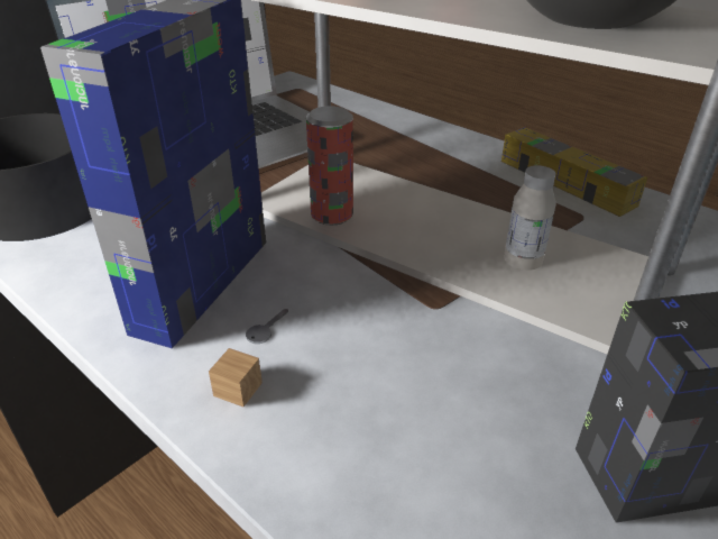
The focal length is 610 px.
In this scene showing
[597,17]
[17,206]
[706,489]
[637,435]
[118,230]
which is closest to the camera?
[637,435]

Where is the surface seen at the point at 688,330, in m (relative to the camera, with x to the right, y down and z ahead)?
(0.205, 0.038, 0.379)

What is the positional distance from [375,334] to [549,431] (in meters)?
0.187

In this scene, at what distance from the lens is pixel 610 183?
77.8 cm

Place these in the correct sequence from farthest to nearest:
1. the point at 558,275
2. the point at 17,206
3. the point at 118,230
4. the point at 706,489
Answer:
the point at 17,206 → the point at 558,275 → the point at 118,230 → the point at 706,489

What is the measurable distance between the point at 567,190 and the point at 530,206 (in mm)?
239

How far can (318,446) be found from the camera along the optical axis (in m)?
0.496

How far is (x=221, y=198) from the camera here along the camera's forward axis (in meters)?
0.613

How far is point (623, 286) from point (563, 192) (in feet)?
0.747

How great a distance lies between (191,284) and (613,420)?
392 millimetres

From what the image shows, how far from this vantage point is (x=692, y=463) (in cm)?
41.1

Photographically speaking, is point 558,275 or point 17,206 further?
point 17,206

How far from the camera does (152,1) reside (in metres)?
0.903

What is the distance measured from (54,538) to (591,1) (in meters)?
1.436

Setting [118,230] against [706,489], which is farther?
[118,230]

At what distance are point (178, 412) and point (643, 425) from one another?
36.4cm

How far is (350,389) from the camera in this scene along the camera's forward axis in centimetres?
54.6

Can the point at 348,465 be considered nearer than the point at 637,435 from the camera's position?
No

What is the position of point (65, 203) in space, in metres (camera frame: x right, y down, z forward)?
(-0.356, -0.080, 0.736)

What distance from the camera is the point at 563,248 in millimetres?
706

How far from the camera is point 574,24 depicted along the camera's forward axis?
1.623 feet

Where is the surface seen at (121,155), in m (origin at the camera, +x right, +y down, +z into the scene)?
(-0.182, -0.087, 0.466)

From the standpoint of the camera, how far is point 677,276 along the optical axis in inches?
26.91
